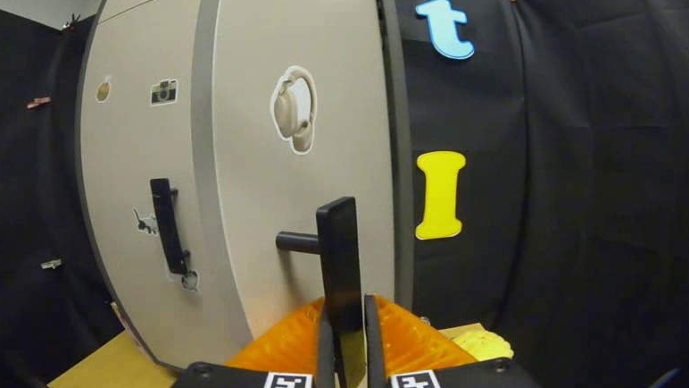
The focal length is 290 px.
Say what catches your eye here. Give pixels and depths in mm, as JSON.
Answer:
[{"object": "headphone sticker", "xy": [294, 108], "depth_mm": 152}]

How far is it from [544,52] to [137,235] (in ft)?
3.927

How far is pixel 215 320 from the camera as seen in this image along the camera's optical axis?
36.2 cm

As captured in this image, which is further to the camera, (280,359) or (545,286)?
(545,286)

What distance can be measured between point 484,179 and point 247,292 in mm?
888

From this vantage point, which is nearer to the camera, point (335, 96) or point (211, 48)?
point (211, 48)

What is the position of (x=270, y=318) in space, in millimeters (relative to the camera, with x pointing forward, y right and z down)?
(133, -38, 74)

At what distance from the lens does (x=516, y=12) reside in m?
0.716

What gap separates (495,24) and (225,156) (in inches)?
41.82

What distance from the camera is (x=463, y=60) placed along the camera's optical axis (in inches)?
29.56

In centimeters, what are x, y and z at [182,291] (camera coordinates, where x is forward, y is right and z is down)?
(34.5, -23.3, 16.7)

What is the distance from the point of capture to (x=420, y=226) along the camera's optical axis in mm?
879

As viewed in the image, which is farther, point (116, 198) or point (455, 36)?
point (455, 36)

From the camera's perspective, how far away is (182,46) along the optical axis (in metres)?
0.278

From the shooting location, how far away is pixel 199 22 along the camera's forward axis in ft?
0.298

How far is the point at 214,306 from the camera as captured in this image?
0.356 m

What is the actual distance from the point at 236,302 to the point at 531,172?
3.314 feet

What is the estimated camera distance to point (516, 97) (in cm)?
79.6
